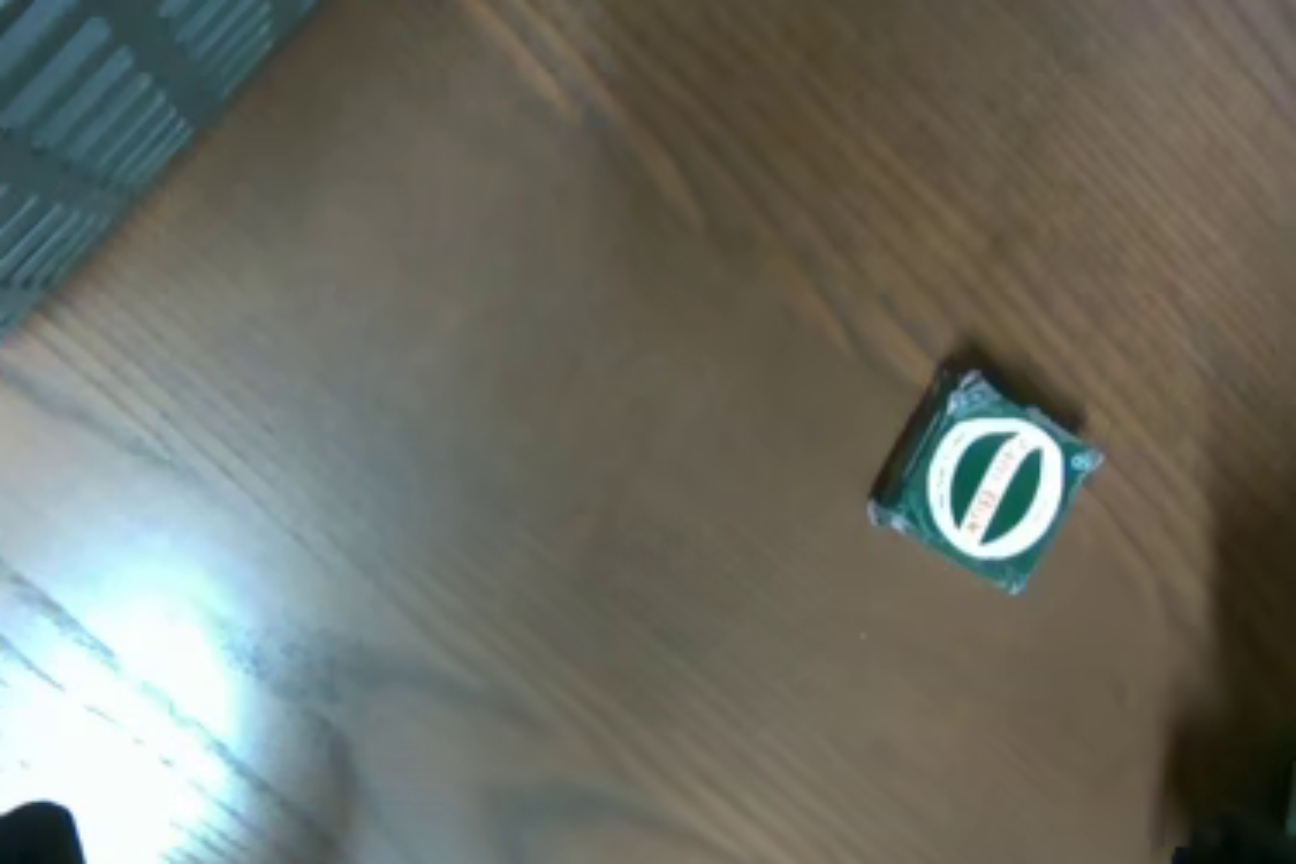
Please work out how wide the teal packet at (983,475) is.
6.5 cm
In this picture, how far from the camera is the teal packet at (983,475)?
41.3 cm
